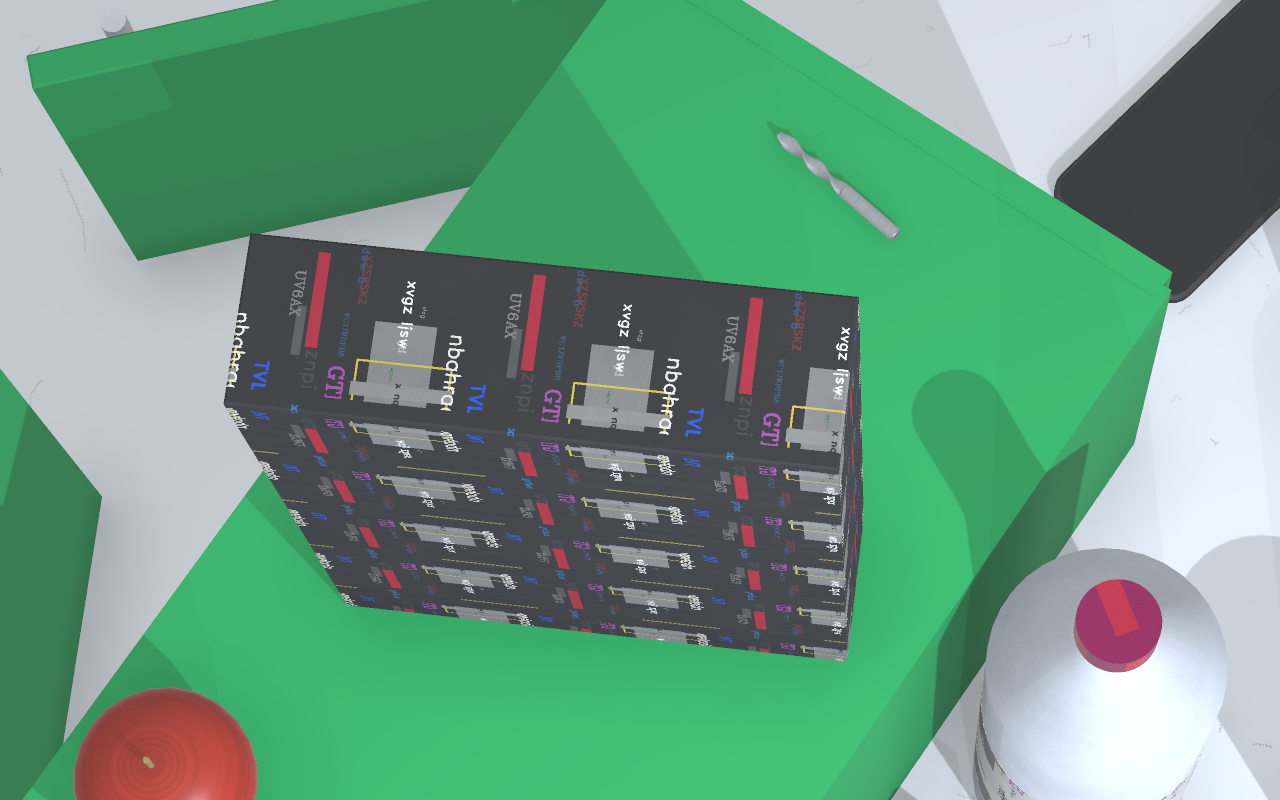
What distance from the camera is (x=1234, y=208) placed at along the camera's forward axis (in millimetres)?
1750

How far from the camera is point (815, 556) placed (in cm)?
131.5

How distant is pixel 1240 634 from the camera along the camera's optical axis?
1.709 meters

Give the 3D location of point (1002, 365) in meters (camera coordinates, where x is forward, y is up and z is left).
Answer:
(1.506, 0.013, -0.135)

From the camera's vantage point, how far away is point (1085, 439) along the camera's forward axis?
1.548m

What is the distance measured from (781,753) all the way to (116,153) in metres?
0.391

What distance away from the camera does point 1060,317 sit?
59.42 inches

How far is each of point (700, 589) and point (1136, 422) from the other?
35.7cm

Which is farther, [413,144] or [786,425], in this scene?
[413,144]

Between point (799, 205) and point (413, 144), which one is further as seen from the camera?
point (413, 144)

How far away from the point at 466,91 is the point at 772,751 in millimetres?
340

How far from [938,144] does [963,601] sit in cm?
17.4

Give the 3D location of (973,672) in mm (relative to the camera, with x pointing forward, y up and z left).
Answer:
(1694, -115, -140)

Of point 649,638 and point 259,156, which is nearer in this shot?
point 649,638

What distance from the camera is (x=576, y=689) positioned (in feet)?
4.866

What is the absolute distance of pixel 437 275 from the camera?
1.221m

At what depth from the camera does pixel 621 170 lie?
1534 millimetres

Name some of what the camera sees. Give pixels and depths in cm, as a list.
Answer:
- box (560, 441): 120.8 cm
